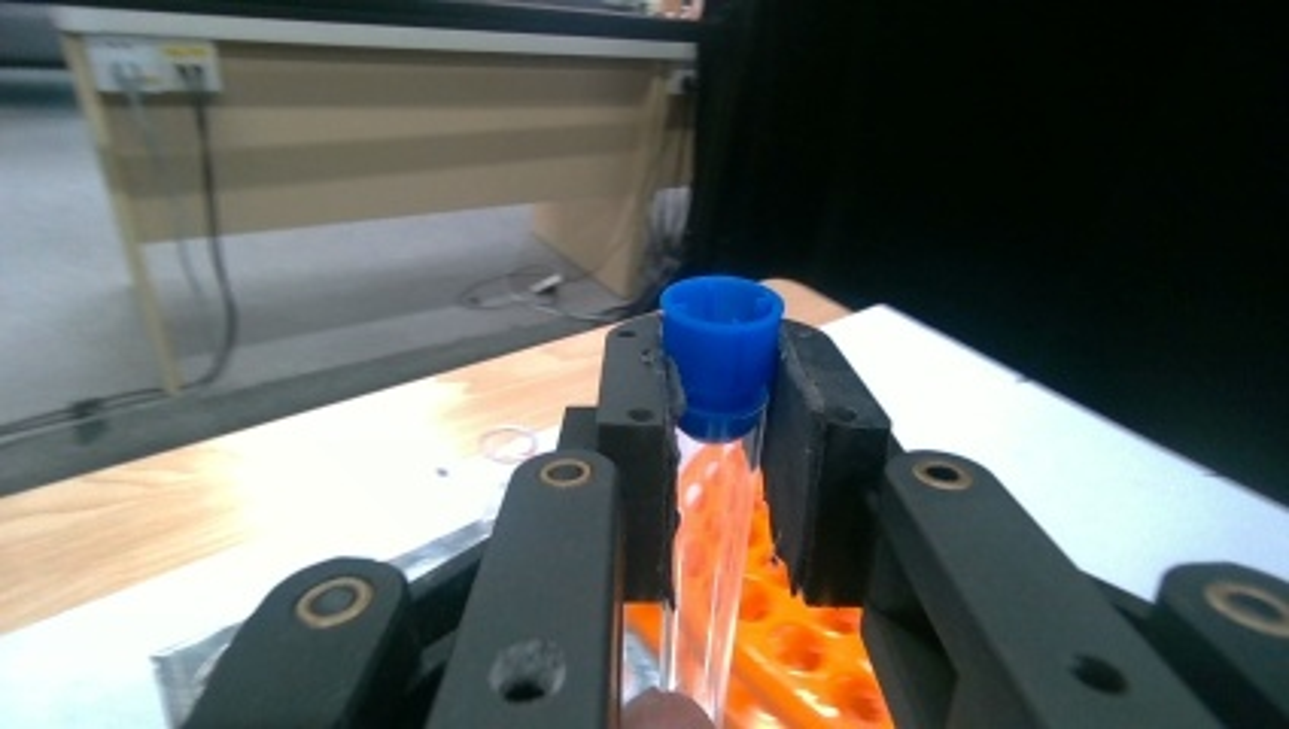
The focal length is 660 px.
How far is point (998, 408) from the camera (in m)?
0.44
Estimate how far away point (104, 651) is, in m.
0.23
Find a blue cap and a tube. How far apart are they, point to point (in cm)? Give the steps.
Blue cap: pixel (740, 305), depth ~ 11.4 cm
Tube: pixel (728, 399), depth ~ 10.0 cm
Difference in the image plane ~ 1.6 cm
Depth difference = 11.4 - 10.0 = 1.4 cm
Total distance = sqrt(difference in the image plane**2 + depth difference**2) = sqrt(1.6**2 + 1.4**2) = 2.1 cm
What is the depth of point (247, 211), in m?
1.27
